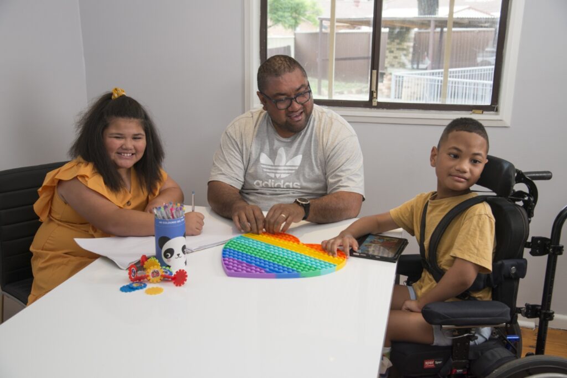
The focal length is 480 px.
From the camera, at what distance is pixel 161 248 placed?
1.26 m

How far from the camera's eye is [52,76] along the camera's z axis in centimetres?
260

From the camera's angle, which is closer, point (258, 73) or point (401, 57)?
point (258, 73)

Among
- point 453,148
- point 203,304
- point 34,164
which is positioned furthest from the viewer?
point 34,164

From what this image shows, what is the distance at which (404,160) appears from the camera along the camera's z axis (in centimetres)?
254

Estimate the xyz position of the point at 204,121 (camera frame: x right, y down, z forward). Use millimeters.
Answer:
(-452, -387, 2754)

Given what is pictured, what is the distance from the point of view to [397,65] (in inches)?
100

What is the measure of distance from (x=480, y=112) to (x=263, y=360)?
1.97 m

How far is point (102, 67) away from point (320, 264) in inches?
83.4

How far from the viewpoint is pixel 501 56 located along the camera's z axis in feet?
7.82

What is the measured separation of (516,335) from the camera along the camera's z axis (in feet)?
4.62

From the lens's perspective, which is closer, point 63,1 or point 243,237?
point 243,237

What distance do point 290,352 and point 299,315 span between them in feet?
0.48

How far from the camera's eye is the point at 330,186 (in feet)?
6.30

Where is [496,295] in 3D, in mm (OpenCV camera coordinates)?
(634, 317, 1432)

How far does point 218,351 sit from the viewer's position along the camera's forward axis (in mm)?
932

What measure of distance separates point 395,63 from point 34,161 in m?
1.94

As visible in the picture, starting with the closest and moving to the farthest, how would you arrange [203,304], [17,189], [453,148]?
1. [203,304]
2. [453,148]
3. [17,189]

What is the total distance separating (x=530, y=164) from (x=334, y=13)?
1266mm

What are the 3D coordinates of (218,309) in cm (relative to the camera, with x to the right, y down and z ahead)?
(-15, 27, 109)

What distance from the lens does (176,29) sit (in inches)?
105

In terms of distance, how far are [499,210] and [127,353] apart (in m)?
1.11
